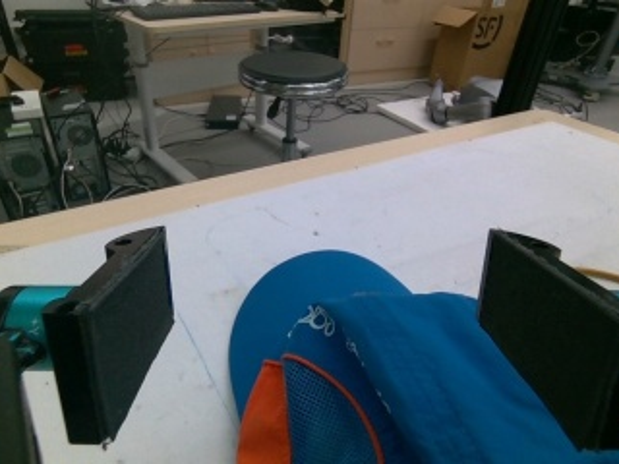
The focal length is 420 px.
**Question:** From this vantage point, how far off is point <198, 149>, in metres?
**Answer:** Its depth is about 1.987 m.

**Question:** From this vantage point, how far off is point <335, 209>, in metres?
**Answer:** Its depth is about 0.431 m.

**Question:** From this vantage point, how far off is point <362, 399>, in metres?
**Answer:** Its depth is about 0.180 m.

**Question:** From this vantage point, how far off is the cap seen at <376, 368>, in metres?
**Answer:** Its depth is about 0.159 m.

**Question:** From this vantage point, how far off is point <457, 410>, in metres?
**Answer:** Its depth is about 0.141 m.

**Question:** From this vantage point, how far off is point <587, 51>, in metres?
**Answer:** Its depth is about 3.237 m.

